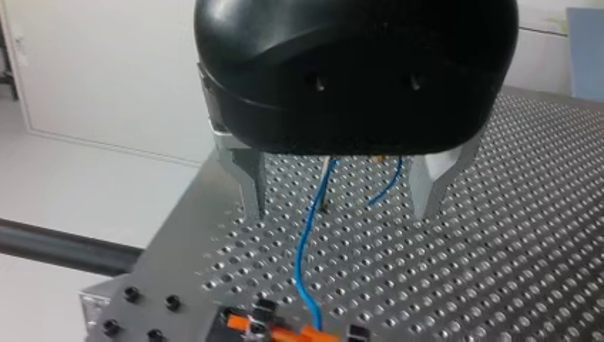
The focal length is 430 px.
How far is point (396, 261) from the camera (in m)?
0.391
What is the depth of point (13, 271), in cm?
114.5
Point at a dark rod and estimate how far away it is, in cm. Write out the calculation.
Pixel: (87, 254)
Edges: (64, 265), (71, 236)
Size in the image = √((71 − 64)² + (265 − 236)²) = 30 px
True size ≈ 2.6 cm
Depth = focal length × true size ÷ size in the image = 430 × 2.6 ÷ 30 = 37.3 cm
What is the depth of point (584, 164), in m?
0.605
